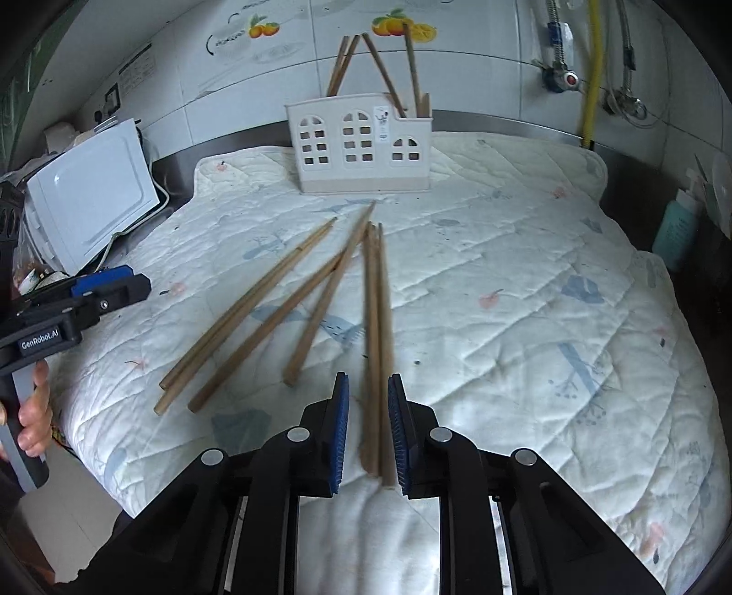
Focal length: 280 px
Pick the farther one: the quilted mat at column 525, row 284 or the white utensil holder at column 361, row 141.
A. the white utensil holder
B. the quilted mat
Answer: A. the white utensil holder
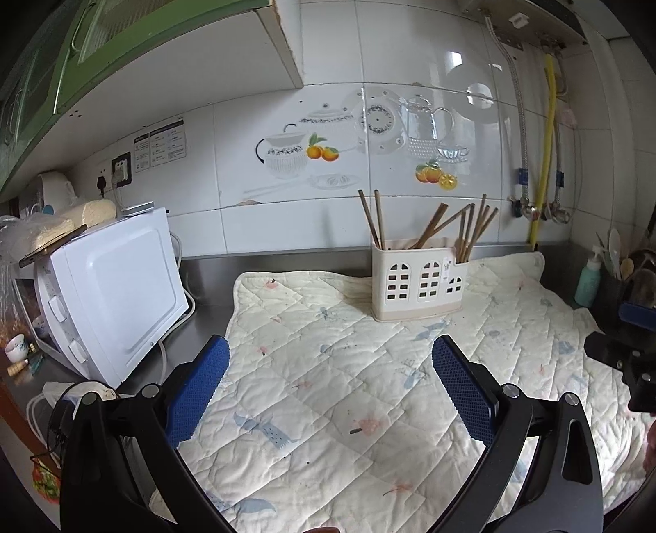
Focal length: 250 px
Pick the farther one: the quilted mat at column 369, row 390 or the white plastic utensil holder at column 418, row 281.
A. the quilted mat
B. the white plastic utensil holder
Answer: B. the white plastic utensil holder
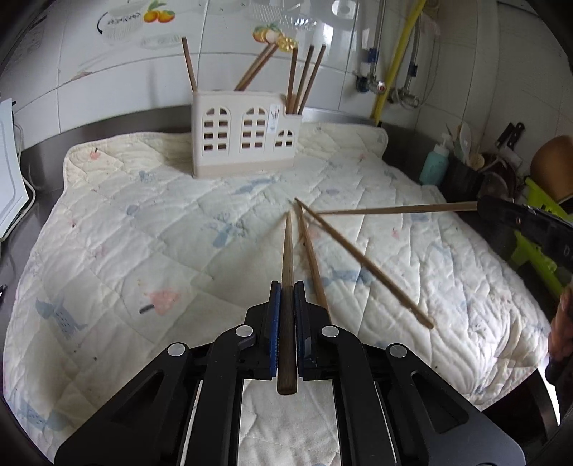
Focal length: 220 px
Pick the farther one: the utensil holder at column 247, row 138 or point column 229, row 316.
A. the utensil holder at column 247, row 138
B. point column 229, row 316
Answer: A. the utensil holder at column 247, row 138
